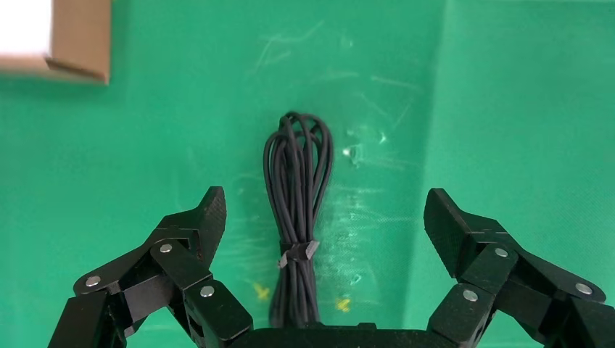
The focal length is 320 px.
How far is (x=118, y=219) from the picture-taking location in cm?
25.2

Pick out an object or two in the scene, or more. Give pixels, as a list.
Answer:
- data cable [297,210]

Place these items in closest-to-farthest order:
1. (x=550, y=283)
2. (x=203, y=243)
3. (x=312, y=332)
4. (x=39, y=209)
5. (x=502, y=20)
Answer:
1. (x=312, y=332)
2. (x=550, y=283)
3. (x=203, y=243)
4. (x=502, y=20)
5. (x=39, y=209)

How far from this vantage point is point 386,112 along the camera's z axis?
22.2 cm

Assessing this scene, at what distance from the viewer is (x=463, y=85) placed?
8.47 inches

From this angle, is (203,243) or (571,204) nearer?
(203,243)

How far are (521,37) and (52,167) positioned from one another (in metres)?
0.360

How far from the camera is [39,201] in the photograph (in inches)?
10.08

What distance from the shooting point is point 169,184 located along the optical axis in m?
0.244

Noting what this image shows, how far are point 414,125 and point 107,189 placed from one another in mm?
240

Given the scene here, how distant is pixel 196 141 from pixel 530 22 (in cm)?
24.5

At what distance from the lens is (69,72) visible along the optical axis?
23.7 centimetres

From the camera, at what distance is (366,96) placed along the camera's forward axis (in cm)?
22.2

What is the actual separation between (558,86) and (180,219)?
24.7cm

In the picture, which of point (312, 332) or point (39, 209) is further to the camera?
point (39, 209)

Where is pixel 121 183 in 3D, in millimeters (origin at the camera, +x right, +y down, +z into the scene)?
(-147, 5, 248)

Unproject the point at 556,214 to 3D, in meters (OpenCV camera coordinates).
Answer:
(0.175, 0.026, 0.221)

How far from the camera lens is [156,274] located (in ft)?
0.340
